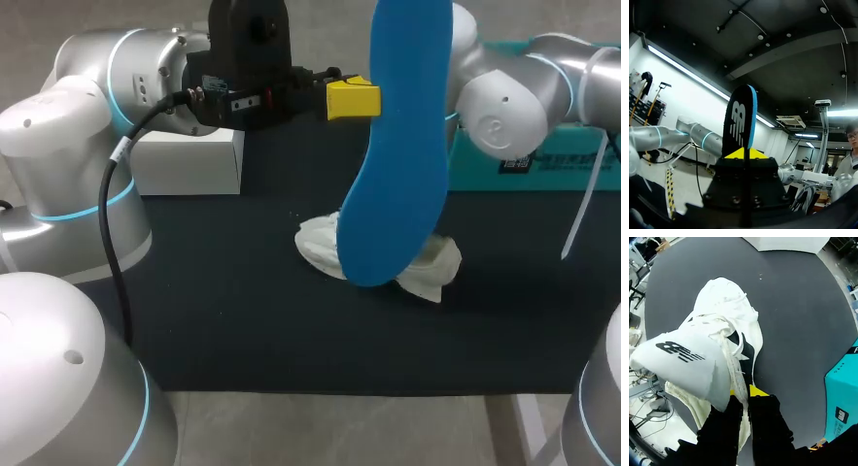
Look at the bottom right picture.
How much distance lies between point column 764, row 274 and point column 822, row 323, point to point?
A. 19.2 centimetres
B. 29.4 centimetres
A

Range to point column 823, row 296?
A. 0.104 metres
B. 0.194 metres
B

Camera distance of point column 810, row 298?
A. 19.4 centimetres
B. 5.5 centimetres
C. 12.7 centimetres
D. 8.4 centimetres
A

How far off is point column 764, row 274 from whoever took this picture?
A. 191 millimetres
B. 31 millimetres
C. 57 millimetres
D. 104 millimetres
A

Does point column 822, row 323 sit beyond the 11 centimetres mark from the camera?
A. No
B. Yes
B

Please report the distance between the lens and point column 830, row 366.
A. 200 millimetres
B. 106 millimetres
A

